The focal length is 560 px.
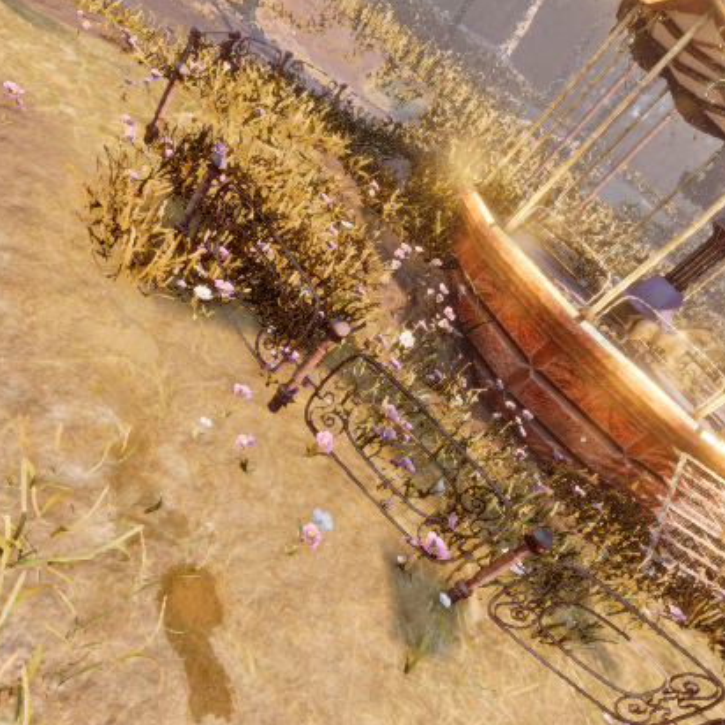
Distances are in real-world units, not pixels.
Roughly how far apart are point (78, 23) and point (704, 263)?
10.9 metres

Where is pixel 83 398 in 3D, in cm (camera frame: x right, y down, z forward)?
(-176, 23, 335)

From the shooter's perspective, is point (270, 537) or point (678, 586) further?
point (678, 586)

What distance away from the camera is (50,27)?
23.3ft

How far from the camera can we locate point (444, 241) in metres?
11.1

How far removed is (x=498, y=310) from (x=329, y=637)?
21.9 feet

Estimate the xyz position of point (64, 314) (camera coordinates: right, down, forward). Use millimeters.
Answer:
(-2071, -328, 3738)

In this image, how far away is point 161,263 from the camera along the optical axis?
443 cm

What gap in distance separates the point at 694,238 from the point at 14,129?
53.2 m

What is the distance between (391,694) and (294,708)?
2.48 feet

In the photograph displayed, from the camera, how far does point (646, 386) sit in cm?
775

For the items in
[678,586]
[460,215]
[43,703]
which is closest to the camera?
[43,703]

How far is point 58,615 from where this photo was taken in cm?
234

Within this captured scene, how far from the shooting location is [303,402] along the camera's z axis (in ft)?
16.0

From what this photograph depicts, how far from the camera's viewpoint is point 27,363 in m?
3.25

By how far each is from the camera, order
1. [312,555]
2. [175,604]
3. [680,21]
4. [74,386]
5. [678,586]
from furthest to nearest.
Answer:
[680,21] > [678,586] > [312,555] > [74,386] > [175,604]

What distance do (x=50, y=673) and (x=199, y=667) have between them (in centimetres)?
74

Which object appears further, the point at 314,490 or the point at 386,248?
the point at 386,248

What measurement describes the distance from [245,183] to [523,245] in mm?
5370

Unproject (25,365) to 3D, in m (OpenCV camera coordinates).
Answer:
(-2.06, 0.02, 3.23)

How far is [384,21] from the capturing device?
2665 centimetres

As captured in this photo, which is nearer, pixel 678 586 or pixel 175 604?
pixel 175 604

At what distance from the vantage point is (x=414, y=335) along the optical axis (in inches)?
316
